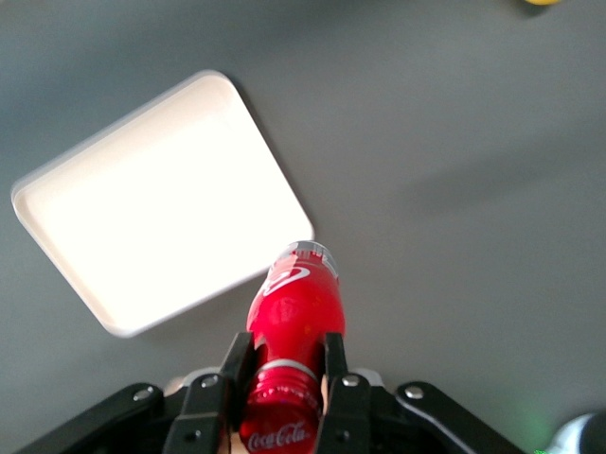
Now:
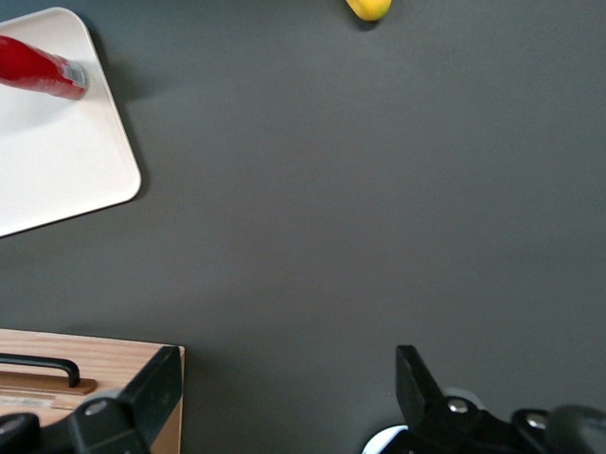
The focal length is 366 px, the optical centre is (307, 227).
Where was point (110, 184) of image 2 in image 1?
[282, 239]
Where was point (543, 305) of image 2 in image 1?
out of view
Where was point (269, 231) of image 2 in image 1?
[450, 252]
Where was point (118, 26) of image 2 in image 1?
[265, 76]
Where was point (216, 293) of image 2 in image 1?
[402, 322]
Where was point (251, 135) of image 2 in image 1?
[421, 158]
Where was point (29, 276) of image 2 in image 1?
[219, 338]
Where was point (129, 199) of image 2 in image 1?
hidden
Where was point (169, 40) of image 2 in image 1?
[320, 77]
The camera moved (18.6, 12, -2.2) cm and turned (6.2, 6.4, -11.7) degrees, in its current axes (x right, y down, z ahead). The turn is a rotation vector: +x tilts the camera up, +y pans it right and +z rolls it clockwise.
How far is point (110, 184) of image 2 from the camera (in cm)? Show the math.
Same point in image 1: (282, 239)
Lens distortion: small
With the camera's turn undone = (282, 239) rotated by (-6.2, -6.4, 11.7) degrees = (234, 269)
Parallax in x = 234 − 110 = 124 px
Pixels from centre = 234 − 307 = -73 px
Depth = (focal length × move right − pixels from centre × move ahead) / parallax = (366 × 18.6 − (-73) × (-2.2)) / 124 = (6807.6 − 160.6) / 124 = 6647 / 124 = 53.6 cm
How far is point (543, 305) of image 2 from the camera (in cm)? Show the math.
Same point in image 1: out of view, so can't triangulate
Depth by eye ≈ 58.7 cm
